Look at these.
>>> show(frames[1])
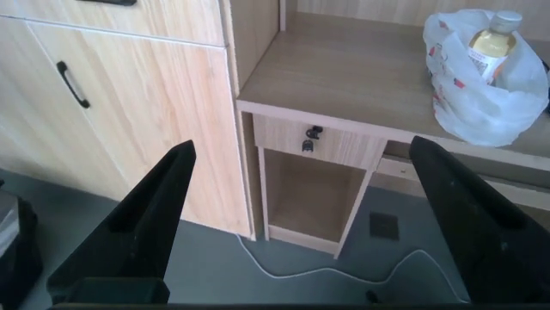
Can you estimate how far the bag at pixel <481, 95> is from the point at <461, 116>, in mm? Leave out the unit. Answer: 50
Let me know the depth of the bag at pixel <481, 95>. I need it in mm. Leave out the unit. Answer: 460
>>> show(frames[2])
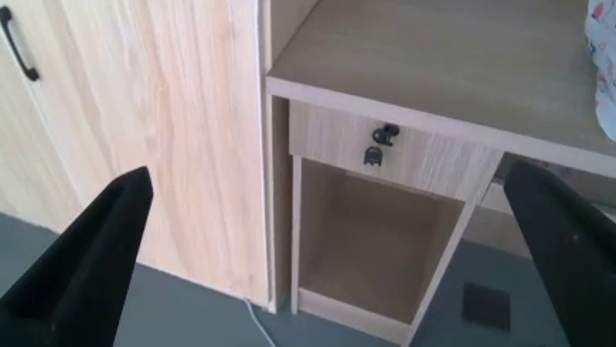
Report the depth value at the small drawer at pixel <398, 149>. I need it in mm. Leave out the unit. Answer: 642
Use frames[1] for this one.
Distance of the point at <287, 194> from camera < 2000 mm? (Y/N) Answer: Y.
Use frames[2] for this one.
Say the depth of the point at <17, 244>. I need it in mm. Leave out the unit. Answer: 1162
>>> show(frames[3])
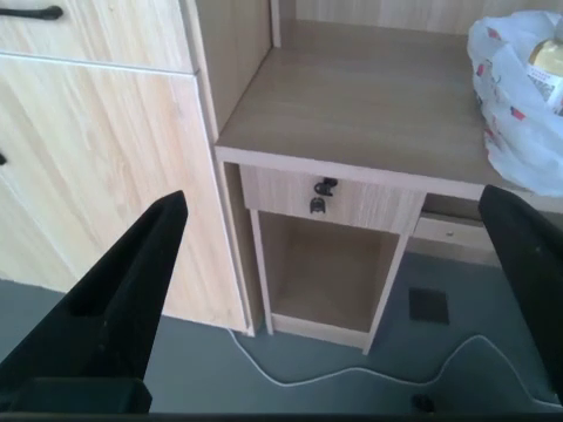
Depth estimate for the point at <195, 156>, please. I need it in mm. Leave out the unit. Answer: 591
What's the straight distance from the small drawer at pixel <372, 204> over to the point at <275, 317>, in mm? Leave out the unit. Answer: 525
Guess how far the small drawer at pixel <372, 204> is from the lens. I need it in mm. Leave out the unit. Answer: 599
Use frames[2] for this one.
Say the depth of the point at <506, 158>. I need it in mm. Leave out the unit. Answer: 628
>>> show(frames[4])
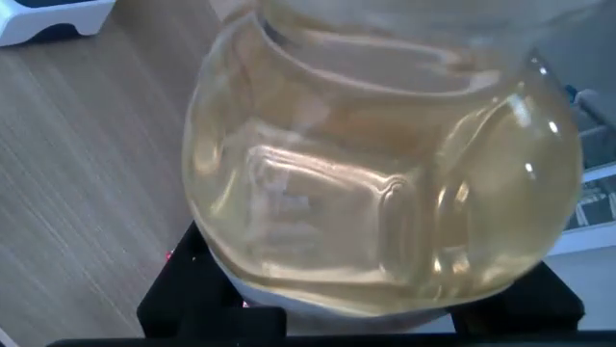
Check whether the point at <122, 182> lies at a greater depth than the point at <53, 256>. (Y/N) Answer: Y.
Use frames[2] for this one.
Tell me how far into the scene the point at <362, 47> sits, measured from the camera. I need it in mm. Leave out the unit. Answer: 673
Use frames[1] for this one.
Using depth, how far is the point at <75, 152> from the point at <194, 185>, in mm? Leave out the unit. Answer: 418
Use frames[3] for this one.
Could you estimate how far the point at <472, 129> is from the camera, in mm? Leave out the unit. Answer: 589
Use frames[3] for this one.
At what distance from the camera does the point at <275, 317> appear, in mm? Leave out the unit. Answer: 1006
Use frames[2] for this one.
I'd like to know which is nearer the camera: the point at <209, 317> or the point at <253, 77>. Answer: point at <253, 77>
